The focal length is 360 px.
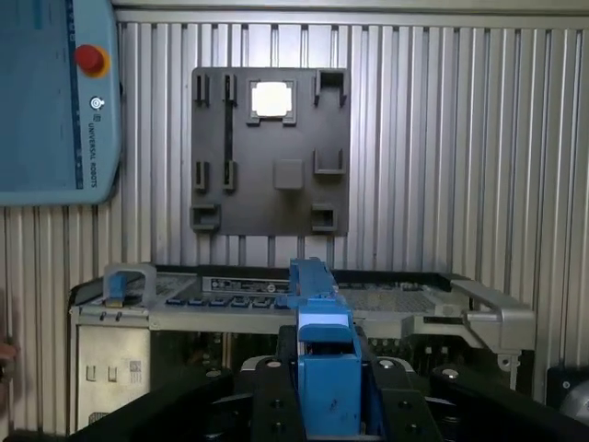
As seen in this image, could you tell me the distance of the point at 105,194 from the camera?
1.480 feet

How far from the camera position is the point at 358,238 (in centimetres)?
48.3

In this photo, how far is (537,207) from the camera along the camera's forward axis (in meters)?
0.477

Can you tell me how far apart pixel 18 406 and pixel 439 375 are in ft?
2.049

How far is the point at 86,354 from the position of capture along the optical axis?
32.2cm

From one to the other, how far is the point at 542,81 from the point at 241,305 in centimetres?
47.9

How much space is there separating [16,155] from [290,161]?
36.9 cm

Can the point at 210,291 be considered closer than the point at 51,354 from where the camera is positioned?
Yes

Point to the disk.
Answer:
(313,295)

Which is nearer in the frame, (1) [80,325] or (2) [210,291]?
(1) [80,325]

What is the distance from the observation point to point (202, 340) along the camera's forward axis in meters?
0.418

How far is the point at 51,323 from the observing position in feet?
1.624

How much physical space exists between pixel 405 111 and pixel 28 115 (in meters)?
0.480

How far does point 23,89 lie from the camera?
0.447 meters

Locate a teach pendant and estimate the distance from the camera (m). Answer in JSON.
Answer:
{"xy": [56, 93], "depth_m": 0.444}

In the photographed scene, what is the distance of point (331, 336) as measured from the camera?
121 millimetres

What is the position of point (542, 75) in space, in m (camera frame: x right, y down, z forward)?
(0.328, -0.197, 0.472)

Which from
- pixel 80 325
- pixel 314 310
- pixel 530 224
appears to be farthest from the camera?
pixel 530 224

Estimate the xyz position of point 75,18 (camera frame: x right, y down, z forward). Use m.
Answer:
(-0.265, -0.251, 0.435)
